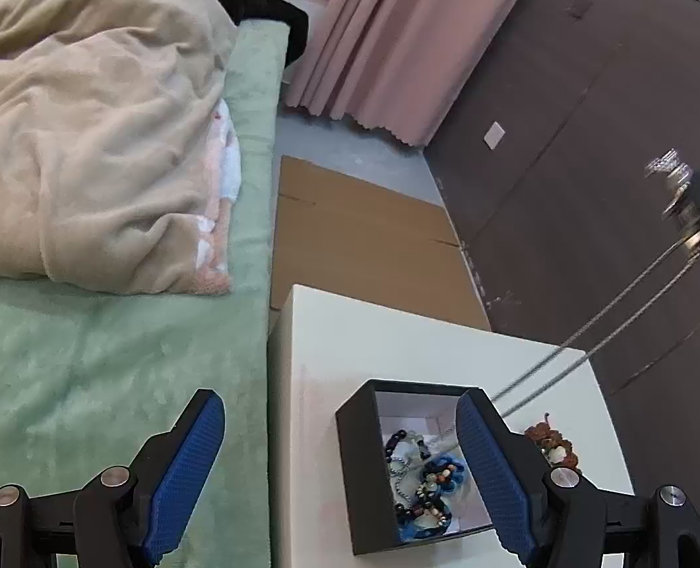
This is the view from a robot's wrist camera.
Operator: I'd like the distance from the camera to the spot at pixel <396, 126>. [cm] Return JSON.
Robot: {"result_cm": 172.6}
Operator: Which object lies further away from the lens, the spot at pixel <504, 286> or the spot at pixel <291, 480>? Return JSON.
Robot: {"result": "spot at pixel <504, 286>"}
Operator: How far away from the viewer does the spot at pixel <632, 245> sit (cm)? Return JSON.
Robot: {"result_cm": 80.4}
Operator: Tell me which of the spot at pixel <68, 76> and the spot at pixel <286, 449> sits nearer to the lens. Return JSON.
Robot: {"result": "spot at pixel <286, 449>"}
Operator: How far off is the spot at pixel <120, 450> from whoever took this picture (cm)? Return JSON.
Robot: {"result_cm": 22.0}
